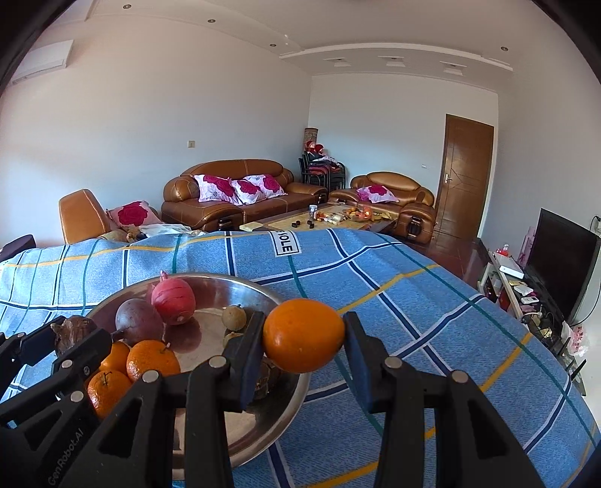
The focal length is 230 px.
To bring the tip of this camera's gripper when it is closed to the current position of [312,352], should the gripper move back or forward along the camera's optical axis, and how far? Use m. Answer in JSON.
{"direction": "back", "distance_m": 0.037}

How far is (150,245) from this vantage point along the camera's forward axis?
278mm

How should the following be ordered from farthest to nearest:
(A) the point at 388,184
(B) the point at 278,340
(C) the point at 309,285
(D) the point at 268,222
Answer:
(A) the point at 388,184 → (D) the point at 268,222 → (C) the point at 309,285 → (B) the point at 278,340

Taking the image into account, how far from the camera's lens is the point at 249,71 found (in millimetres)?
2535

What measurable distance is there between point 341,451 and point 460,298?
195 millimetres

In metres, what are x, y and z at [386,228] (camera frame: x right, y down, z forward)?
(0.722, -0.263, 1.893)

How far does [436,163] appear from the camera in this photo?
3170 millimetres

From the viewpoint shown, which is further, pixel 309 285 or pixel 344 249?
pixel 344 249

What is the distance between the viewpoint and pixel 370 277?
277 mm

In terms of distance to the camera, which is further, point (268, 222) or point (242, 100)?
point (242, 100)

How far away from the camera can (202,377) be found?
0.067 m

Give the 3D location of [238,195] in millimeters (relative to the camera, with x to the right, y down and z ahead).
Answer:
(-697, -681, 2358)

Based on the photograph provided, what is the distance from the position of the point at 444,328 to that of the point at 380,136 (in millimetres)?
4139

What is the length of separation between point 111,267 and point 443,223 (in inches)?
168.19

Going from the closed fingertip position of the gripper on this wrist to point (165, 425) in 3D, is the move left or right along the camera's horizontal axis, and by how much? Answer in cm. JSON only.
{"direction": "left", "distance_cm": 4.6}

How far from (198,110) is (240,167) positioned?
99.1 centimetres

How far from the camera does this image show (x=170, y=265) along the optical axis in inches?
10.45

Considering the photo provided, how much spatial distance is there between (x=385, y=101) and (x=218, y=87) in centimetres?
279.1

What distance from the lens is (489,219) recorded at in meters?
2.852

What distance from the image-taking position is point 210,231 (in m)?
1.891

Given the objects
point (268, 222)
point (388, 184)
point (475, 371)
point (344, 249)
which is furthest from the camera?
point (388, 184)

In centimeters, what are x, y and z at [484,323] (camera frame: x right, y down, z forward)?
(18.2, 6.5, 17.2)

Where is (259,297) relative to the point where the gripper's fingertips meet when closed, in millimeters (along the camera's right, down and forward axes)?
(-47, 5, 113)

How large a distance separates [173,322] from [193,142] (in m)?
2.864

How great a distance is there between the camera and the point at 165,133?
1997 millimetres

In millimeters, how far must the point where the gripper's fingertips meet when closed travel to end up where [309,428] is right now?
91

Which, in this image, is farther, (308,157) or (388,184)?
(308,157)
